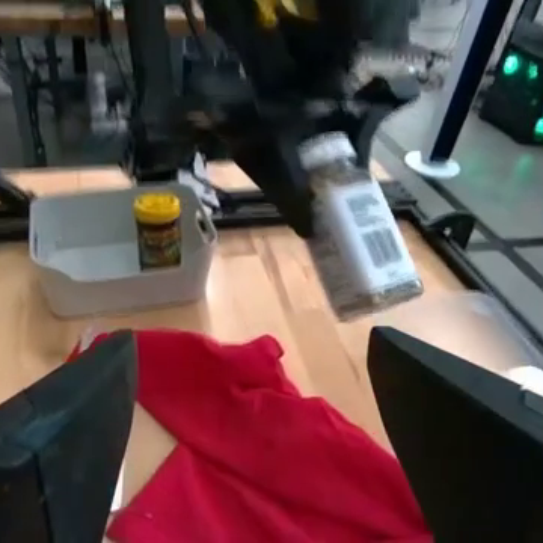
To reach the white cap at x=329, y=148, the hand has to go right.
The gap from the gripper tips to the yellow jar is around 42 cm.
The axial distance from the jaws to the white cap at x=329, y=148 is 21 cm.
